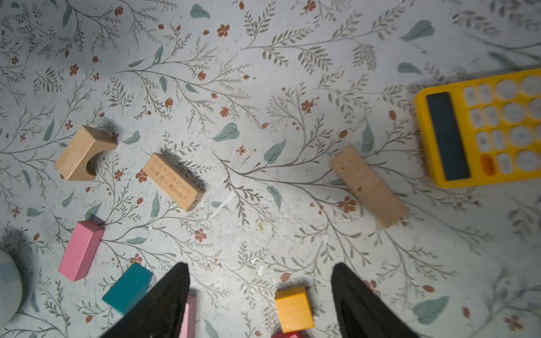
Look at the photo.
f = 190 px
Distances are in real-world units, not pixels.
Checking: how far is pixel column 195, row 195 from pixel column 235, row 43?
~178 millimeters.
closer to camera: pixel column 358, row 297 or pixel column 194, row 209?
Pixel column 358, row 297.
In the actual world, pixel column 412, row 276 is how far from pixel column 251, row 143?
~197 millimeters.
Nearer to camera: pixel column 143, row 322, or pixel column 251, row 143?
Pixel column 143, row 322.
Need to know the nearer one: pixel column 235, row 43 or pixel column 412, row 276.
Pixel column 412, row 276.
depth from camera for pixel column 195, row 195
~208 millimeters.
